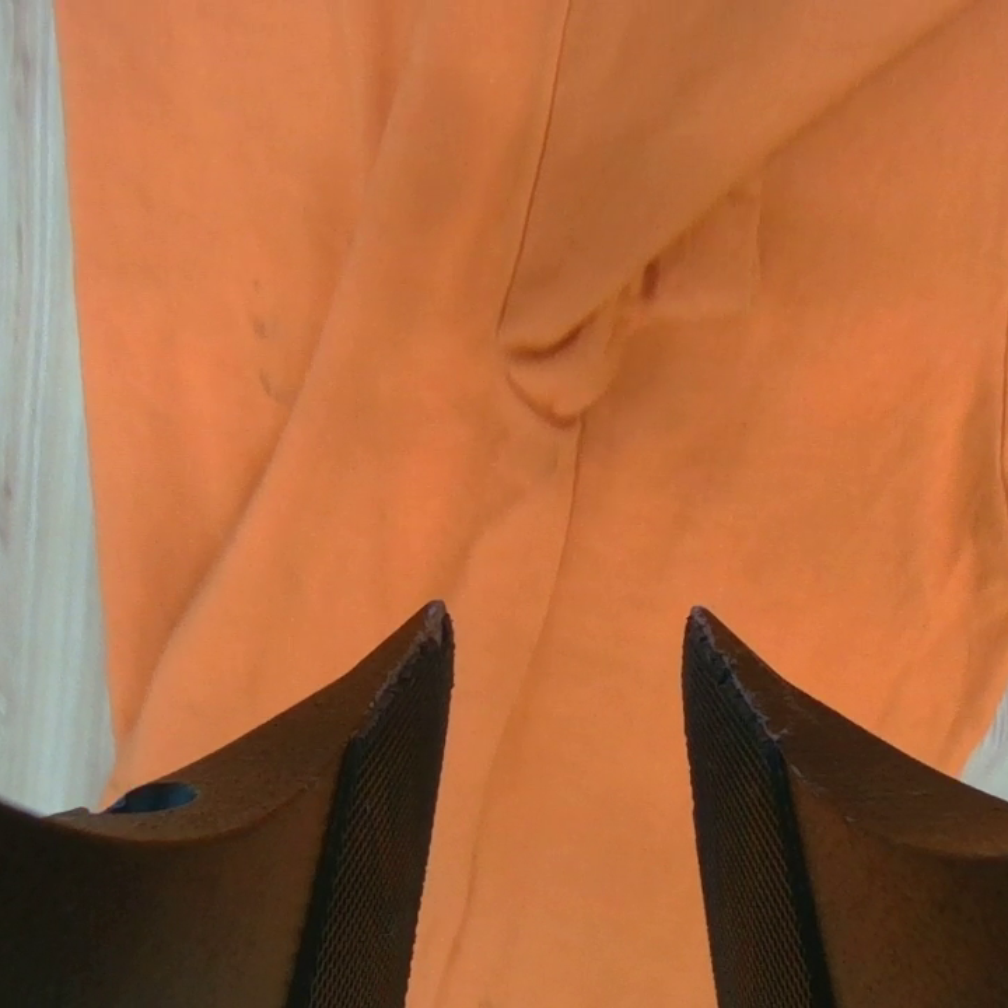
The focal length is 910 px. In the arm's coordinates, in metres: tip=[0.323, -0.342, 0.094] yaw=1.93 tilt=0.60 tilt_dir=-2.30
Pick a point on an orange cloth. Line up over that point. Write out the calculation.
Orange cloth: pixel (629, 310)
Spot straight below the gripper: (669, 484)
Gap right in the picture ~ -0.010 m
Gap up in the picture ~ 0.042 m
Picture right, in the arm's axes = (cos(yaw), sin(yaw)) = (cos(1.93), sin(1.93)) = (-0.352, 0.936)
Picture up, in the arm's axes = (-sin(yaw), cos(yaw)) = (-0.936, -0.352)
Move = gap right * picture right + gap up * picture up = -0.010 * (-0.352, 0.936) + 0.042 * (-0.936, -0.352) = (-0.036, -0.024) m
Goal = tip + move = (0.323, -0.342) + (-0.036, -0.024) = (0.287, -0.366) m
Distance to move = sqrt((-0.036)**2 + (-0.024)**2) = 0.043 m
Lined up before the move (within 0.02 m)? 0.043 >= 0.02, so no
